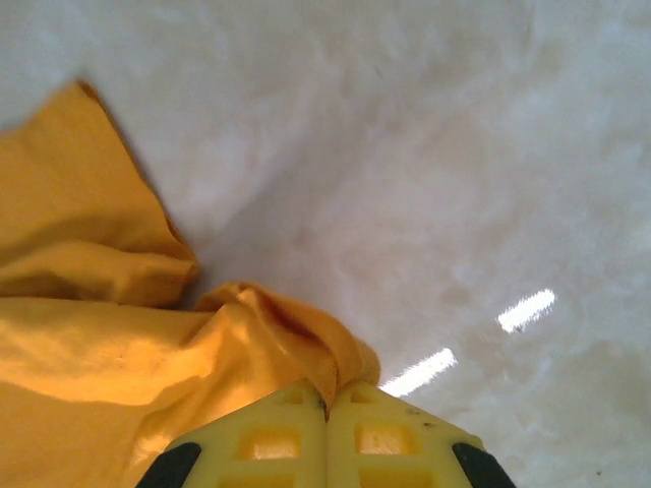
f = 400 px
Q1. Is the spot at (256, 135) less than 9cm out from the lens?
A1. no

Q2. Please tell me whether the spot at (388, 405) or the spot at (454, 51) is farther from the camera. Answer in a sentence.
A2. Given the spot at (388, 405) and the spot at (454, 51), the farther one from the lens is the spot at (454, 51).

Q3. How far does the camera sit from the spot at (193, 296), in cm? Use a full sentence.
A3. The distance from the camera to the spot at (193, 296) comes out to 20.7cm.

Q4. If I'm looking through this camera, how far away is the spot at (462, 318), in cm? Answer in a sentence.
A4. The z-distance from the camera to the spot at (462, 318) is 19.4cm.

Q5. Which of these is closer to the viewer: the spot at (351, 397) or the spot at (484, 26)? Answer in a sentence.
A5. In the depth comparison of the spot at (351, 397) and the spot at (484, 26), the closer one is the spot at (351, 397).

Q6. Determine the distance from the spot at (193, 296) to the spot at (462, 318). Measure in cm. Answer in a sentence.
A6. The spot at (193, 296) and the spot at (462, 318) sit about 13.6cm from each other.

